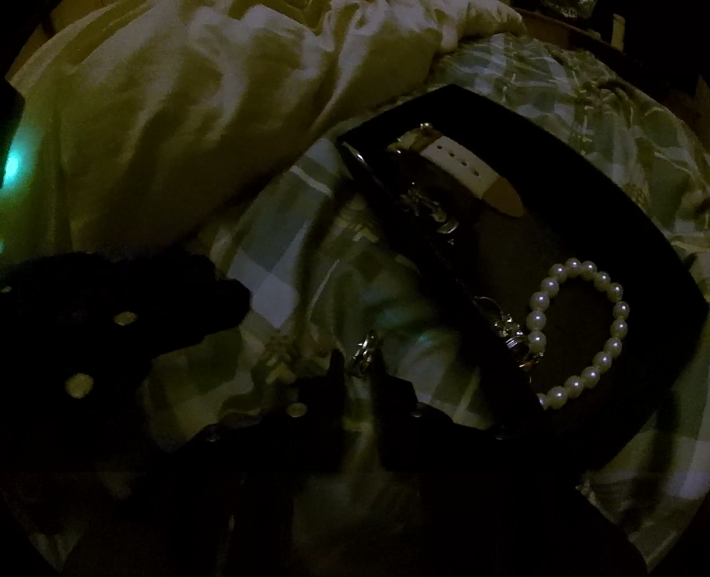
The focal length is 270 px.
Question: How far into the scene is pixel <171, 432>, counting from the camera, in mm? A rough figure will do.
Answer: around 110 mm

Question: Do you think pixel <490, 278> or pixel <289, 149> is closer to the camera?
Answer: pixel <490, 278>

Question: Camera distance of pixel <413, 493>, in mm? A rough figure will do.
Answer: around 86 mm

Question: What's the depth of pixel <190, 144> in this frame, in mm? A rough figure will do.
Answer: around 128 mm

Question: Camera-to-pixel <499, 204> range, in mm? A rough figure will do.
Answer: around 87 mm

